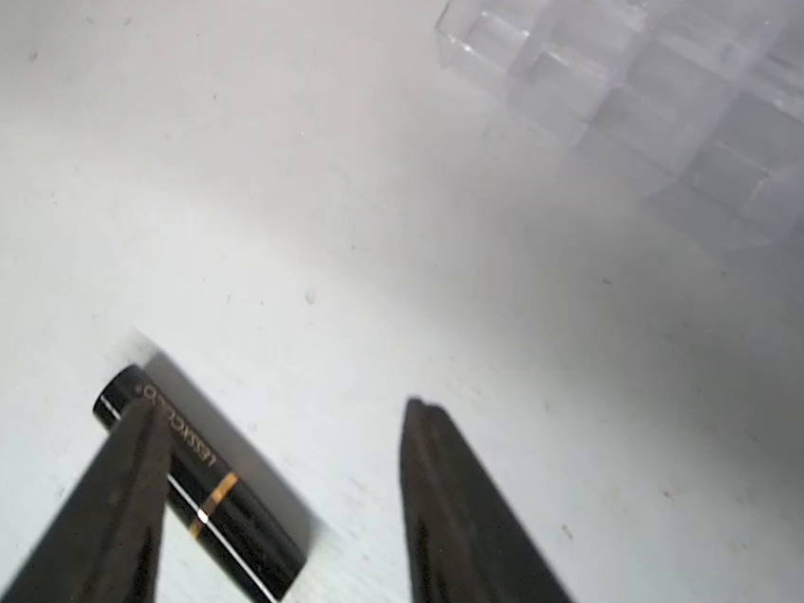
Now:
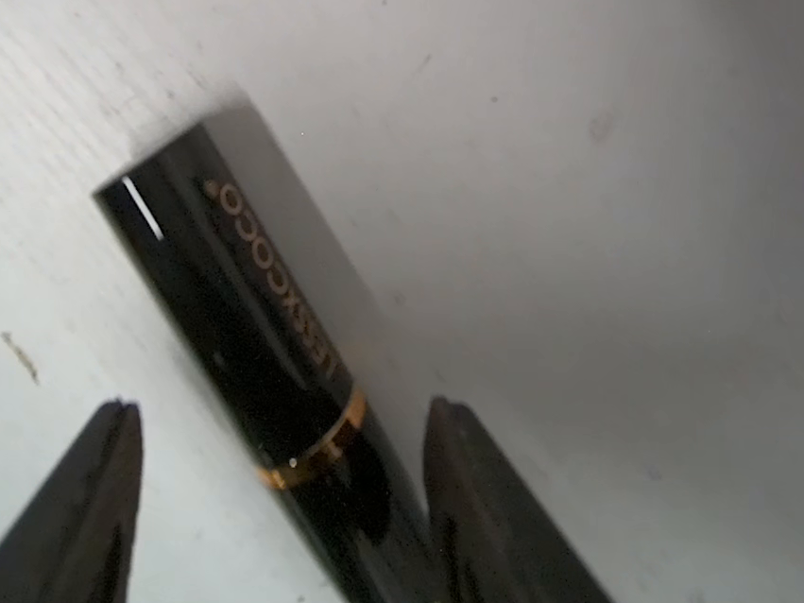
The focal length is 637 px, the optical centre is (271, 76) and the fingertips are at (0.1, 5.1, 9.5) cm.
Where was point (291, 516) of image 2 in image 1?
[203, 543]
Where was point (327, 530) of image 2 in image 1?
[223, 547]
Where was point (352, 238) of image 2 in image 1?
[223, 403]
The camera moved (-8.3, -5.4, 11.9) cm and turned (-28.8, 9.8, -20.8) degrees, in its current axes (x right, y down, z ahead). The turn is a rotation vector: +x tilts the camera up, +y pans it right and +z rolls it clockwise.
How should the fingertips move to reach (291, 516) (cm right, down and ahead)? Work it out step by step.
Same point in image 1: (203, 543)
Lens distortion: small
Corrected for the turn = (203, 543) rotated by (28.8, -9.8, 20.8) degrees = (25, 113)
Shift in y = 113 - 516 = -403 px
Pixels from centre = 113 - 76 = 37 px
Depth = (focal length * move down - pixels from centre * move ahead) / shift = (637 * (-5.4) - 37 * 11.9) / (-403) = (-3439.8 - 440.3) / (-403) = -3880.1 / (-403) = 9.6 cm
Right of the camera ≈ 0.3 cm
Down from the camera ≈ 6.2 cm
Offset = (right, down, depth) - fingertips = (0.3, 6.2, 9.6) - (0.1, 5.1, 9.5) = (0.2, 1.1, 0.1) cm
Between the fingers? maybe
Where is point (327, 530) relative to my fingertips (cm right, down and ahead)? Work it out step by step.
Same point in image 1: (223, 547)
Lens distortion: small
Corrected for the turn = (223, 547) rotated by (28.8, -9.8, 20.8) degrees = (41, 120)
Shift in y = 120 - 530 = -410 px
Pixels from centre = 120 - 76 = 44 px
Depth = (focal length * move down - pixels from centre * move ahead) / shift = (637 * (-5.4) - 44 * 11.9) / (-410) = (-3439.8 - 523.6) / (-410) = -3963.4 / (-410) = 9.7 cm
Right of the camera ≈ 0.8 cm
Down from the camera ≈ 6.4 cm
Offset = (right, down, depth) - fingertips = (0.8, 6.4, 9.7) - (0.1, 5.1, 9.5) = (0.7, 1.3, 0.2) cm
Between the fingers? maybe
